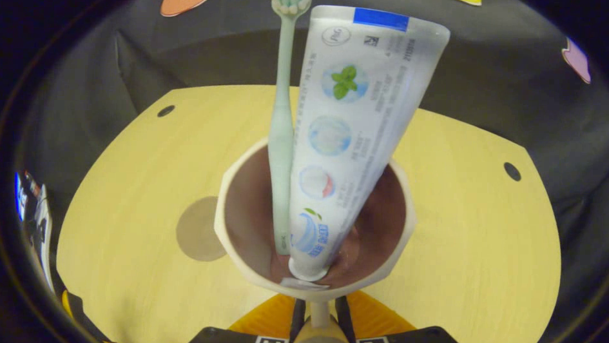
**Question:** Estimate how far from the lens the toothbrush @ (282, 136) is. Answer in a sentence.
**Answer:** From the look of it, the toothbrush @ (282, 136) is 8.3 centimeters from the camera.

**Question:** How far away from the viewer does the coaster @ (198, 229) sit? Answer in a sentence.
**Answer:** The camera sees the coaster @ (198, 229) at a depth of 21.0 centimeters.

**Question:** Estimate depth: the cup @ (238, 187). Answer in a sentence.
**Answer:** The cup @ (238, 187) appears at a camera distance of 8.5 centimeters.

